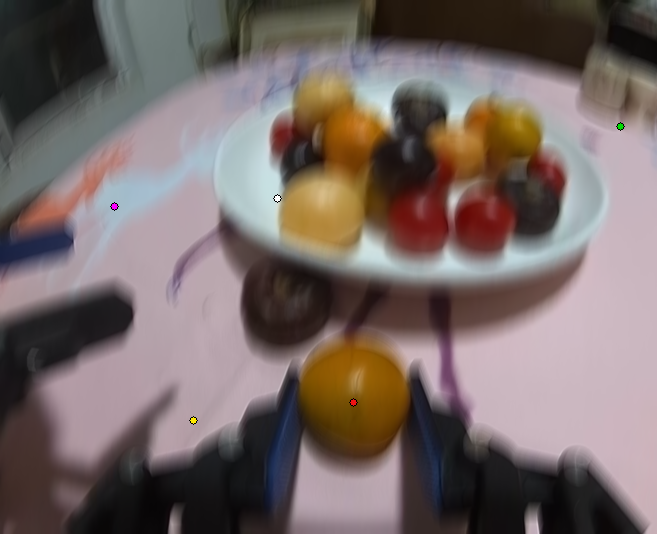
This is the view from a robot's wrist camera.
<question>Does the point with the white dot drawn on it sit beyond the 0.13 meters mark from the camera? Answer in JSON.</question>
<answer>{"estimate": true}</answer>
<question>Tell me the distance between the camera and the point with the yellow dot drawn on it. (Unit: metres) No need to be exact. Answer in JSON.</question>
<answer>{"estimate_m": 0.13}</answer>
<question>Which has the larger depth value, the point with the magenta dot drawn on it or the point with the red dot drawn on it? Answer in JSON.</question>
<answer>{"estimate": "point with the magenta dot drawn on it"}</answer>
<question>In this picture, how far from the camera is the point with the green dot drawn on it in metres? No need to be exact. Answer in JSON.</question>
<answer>{"estimate_m": 0.30}</answer>
